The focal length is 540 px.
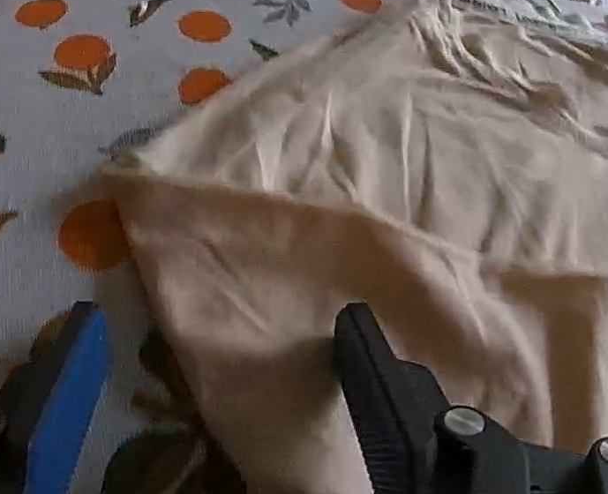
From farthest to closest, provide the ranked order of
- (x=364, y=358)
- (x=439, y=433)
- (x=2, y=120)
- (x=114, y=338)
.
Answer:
(x=2, y=120), (x=114, y=338), (x=364, y=358), (x=439, y=433)

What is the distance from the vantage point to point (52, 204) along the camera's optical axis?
139 millimetres

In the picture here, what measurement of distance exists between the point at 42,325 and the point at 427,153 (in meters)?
0.125

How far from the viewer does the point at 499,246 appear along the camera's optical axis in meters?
0.158

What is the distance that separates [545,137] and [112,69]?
6.39 inches

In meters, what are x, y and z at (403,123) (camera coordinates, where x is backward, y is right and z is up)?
(-0.179, 0.034, 0.041)

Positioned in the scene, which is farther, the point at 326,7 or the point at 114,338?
the point at 326,7

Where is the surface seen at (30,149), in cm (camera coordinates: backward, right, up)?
(-14.7, -8.1, 2.8)

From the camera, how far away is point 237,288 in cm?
12.8

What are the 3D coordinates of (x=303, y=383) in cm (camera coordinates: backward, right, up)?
(-11.9, 0.0, -3.0)

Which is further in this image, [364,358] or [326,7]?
[326,7]

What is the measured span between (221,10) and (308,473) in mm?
174

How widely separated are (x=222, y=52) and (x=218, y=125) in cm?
4.4

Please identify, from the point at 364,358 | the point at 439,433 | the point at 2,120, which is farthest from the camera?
the point at 2,120

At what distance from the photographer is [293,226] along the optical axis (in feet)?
0.453

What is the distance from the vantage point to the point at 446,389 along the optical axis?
0.419 feet

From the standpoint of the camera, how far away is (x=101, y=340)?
113 mm

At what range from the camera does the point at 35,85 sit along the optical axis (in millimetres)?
161

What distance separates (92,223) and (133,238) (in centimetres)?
1.6

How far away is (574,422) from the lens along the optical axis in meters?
0.127

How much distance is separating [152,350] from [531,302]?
10.2 cm

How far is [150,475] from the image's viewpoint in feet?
0.358

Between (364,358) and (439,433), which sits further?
(364,358)
